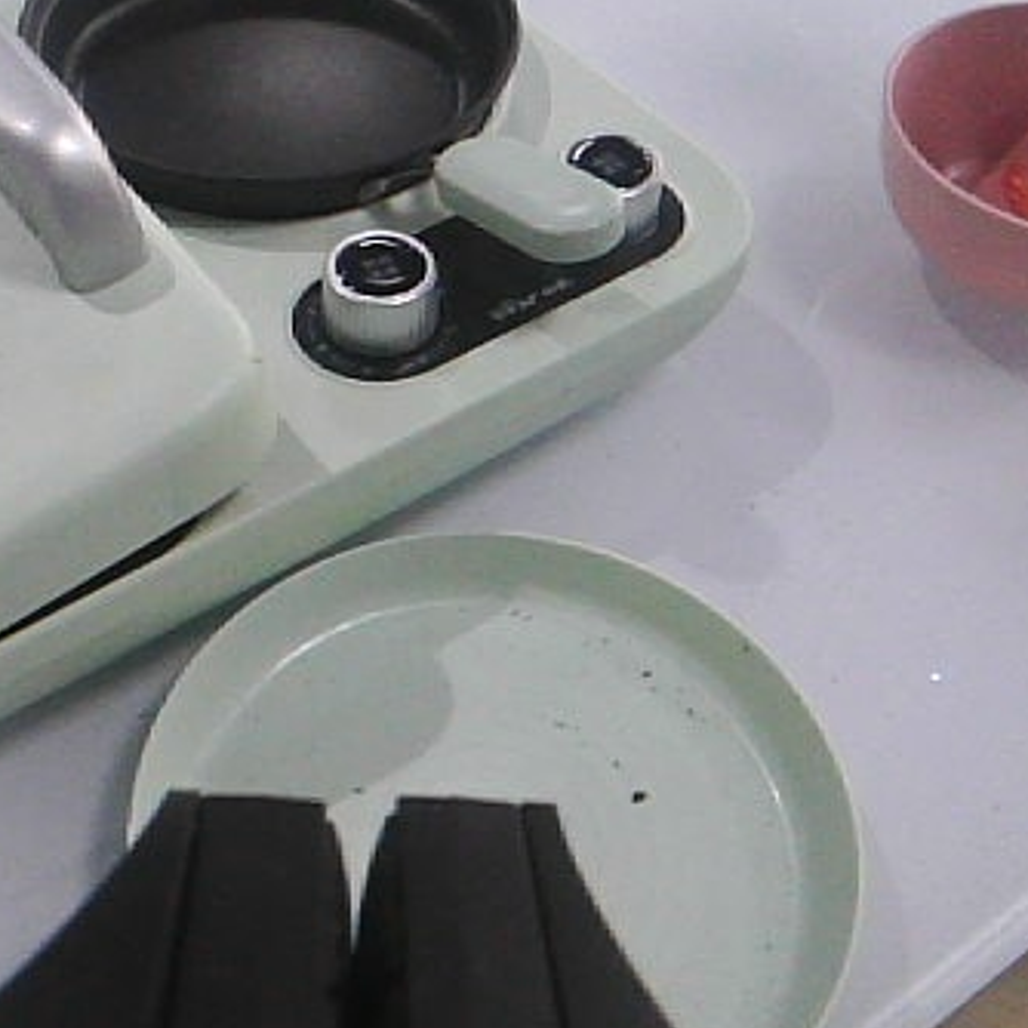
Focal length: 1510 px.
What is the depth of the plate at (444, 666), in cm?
39.2
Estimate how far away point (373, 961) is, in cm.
10.0
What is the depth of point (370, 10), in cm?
54.2
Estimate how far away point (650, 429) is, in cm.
49.5
